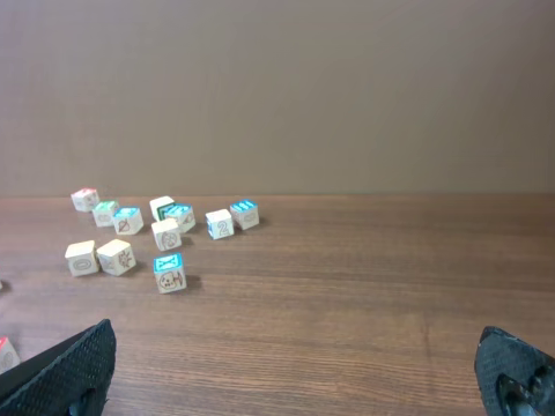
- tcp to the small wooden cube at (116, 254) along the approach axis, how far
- 30.9 centimetres.
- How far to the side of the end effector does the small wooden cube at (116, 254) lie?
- Left: 21.7 centimetres.
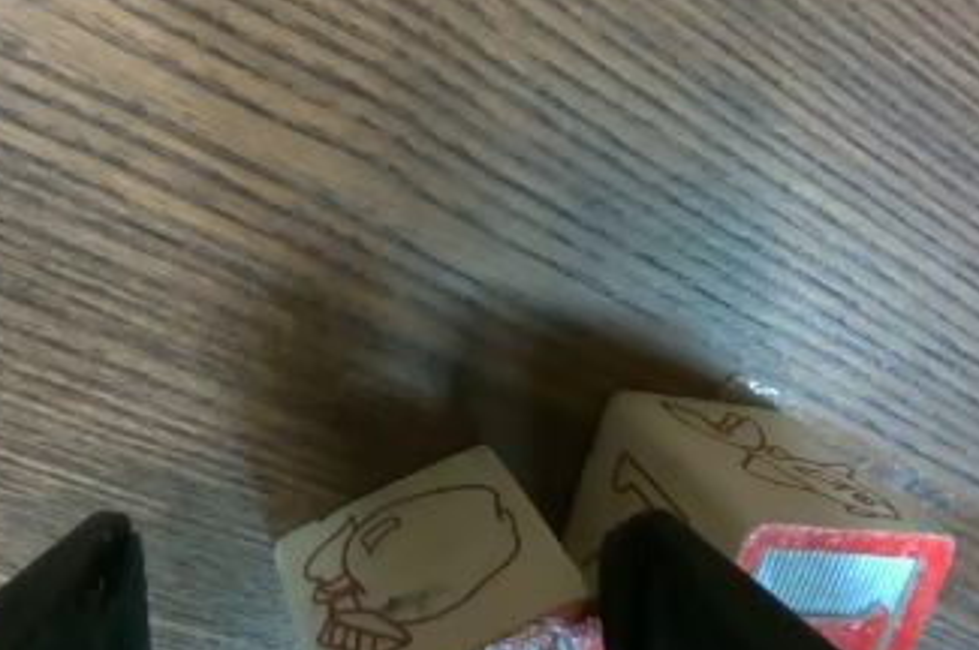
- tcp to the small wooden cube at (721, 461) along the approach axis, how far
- 1.8 centimetres.
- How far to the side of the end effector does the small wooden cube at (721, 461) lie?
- Right: 3.9 centimetres.
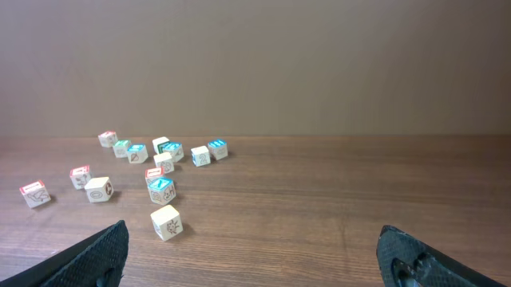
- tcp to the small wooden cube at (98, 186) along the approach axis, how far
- 28.3 centimetres.
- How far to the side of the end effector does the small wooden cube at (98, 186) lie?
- Left: 25.8 centimetres.
